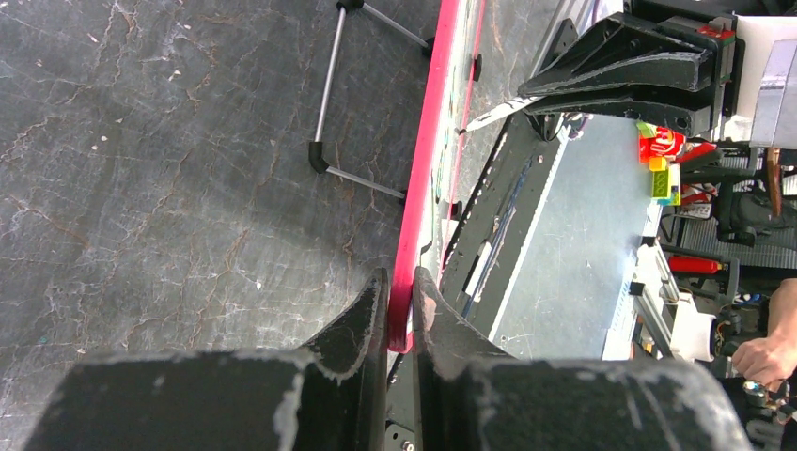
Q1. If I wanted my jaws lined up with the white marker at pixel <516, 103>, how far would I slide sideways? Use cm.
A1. 9.1 cm to the right, approximately.

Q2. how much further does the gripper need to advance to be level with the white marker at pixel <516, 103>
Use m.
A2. About 0.195 m.

